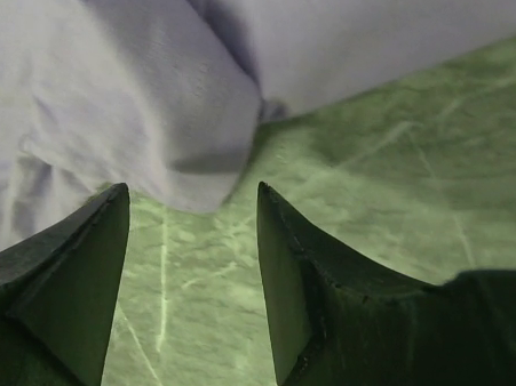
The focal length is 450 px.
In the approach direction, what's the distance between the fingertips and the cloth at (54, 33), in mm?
55 mm

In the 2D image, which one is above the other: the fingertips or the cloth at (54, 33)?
the cloth at (54, 33)

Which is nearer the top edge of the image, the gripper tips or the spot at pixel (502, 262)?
the gripper tips

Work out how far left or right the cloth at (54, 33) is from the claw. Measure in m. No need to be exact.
0.05 m to the left

